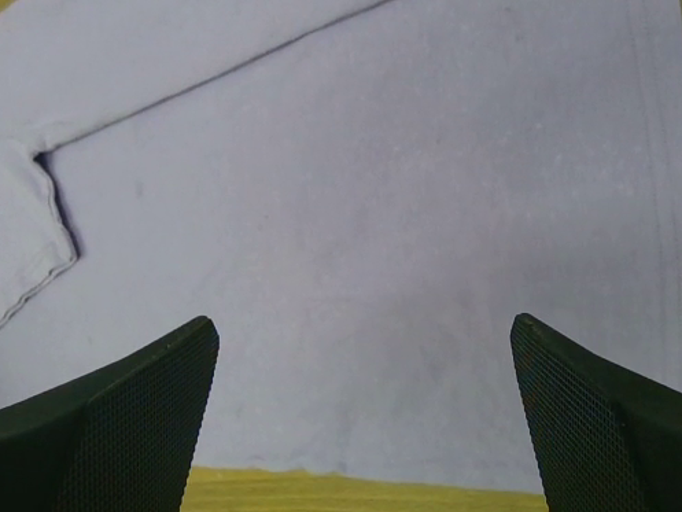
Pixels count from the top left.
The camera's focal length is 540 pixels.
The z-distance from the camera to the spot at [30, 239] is 17.5in.
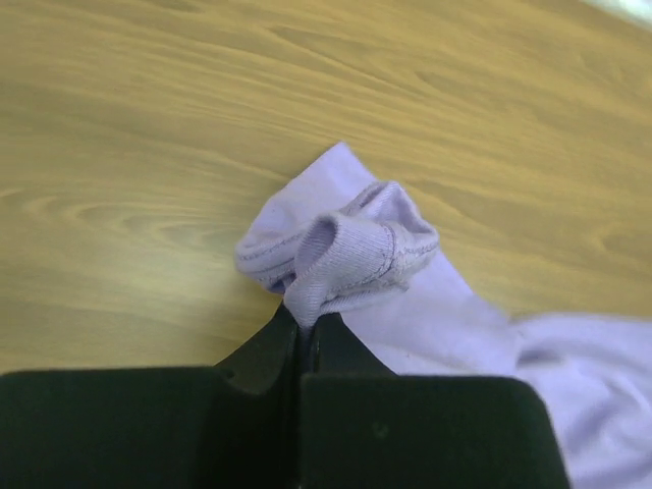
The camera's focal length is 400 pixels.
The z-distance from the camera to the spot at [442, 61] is 13.2in.
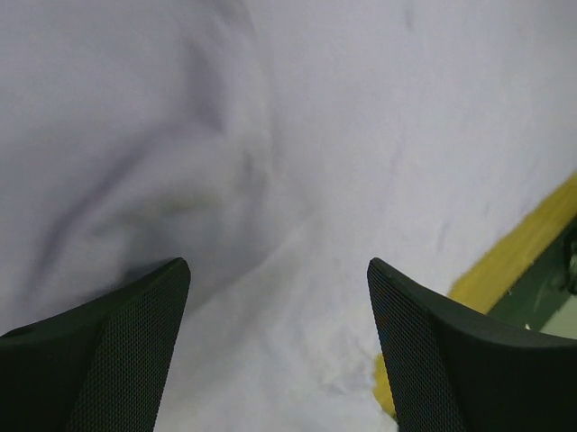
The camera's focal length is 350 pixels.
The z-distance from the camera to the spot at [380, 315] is 5.1in.
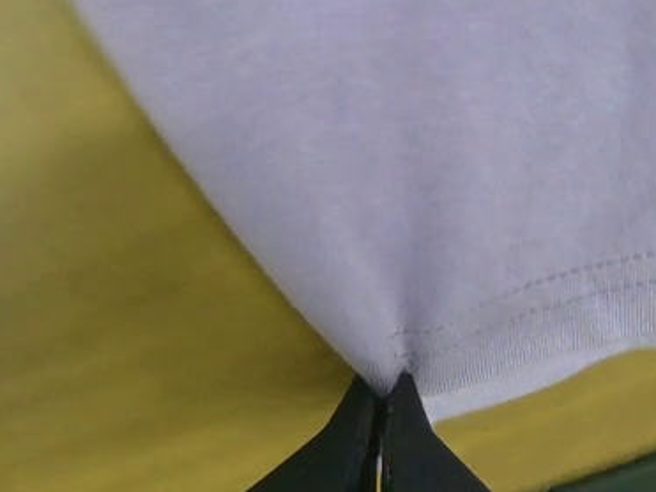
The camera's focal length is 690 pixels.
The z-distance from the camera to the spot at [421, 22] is 4.0in.
